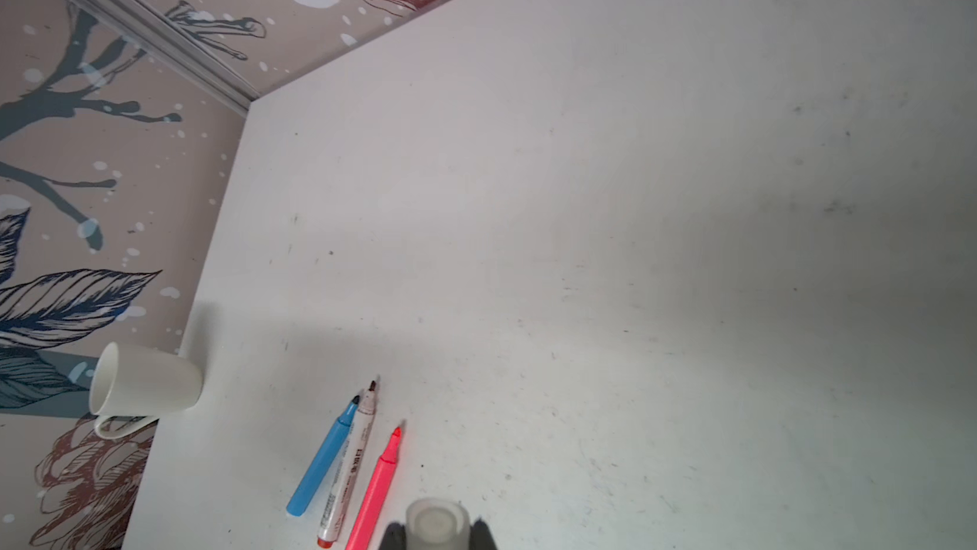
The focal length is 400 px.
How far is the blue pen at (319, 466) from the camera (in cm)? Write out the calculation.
True size: about 11.8 cm
Opposite edges: (291, 515), (359, 397)
Size in pixels = sqrt((359 - 291)^2 + (515 - 397)^2) = 136 px
Distance = focal length * true size / size in pixels = 400 * 11.8 / 136 = 34.7 cm
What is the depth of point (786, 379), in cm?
18.9
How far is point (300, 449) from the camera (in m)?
0.389
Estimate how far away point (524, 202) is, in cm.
30.1
